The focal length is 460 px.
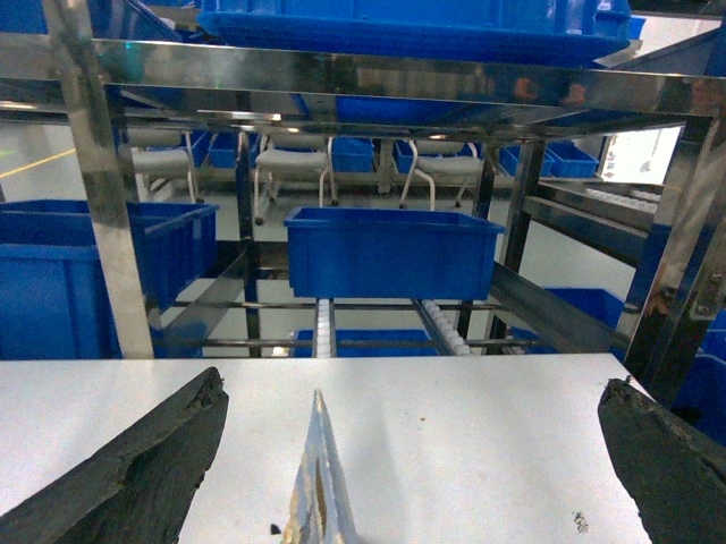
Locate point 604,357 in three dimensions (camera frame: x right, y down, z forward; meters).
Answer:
(0.319, 0.103, 0.627)

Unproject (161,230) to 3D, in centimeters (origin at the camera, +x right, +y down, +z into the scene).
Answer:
(-36.1, -9.0, 78.1)

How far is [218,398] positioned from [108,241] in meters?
0.466

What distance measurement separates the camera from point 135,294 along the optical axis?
0.513 m

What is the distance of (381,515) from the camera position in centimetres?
38.2

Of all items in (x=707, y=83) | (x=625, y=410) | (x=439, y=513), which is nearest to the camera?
(x=625, y=410)

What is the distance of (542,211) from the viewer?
1.120 meters

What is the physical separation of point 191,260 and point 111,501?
102.4 cm

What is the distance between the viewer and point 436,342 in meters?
0.872

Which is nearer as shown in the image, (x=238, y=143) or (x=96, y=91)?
(x=96, y=91)

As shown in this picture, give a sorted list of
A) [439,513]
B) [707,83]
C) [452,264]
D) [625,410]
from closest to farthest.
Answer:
[625,410]
[439,513]
[707,83]
[452,264]

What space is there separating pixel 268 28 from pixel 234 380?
1.200 feet

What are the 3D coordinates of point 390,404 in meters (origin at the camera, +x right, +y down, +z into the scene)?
(0.021, 0.134, 0.506)

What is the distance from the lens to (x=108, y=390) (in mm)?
498

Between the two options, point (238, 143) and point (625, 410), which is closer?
point (625, 410)

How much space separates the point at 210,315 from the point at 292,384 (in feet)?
1.381

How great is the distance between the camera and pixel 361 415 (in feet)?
1.602

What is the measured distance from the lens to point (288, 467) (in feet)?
1.380

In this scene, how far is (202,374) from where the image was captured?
9.9 cm

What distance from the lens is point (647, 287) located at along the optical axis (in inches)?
23.90

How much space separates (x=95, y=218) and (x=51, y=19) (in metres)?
0.179

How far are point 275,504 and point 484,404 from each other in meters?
0.251

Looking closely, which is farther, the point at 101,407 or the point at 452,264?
the point at 452,264
